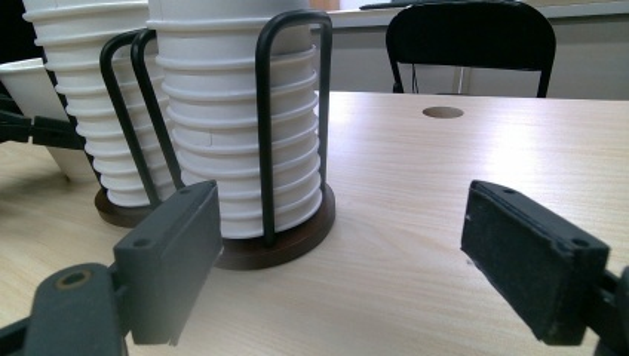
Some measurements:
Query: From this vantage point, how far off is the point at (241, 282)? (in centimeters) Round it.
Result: 18
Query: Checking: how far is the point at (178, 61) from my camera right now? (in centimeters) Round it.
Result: 15
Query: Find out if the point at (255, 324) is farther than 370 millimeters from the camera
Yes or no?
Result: No.
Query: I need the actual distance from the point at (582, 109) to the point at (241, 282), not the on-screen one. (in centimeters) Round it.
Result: 44
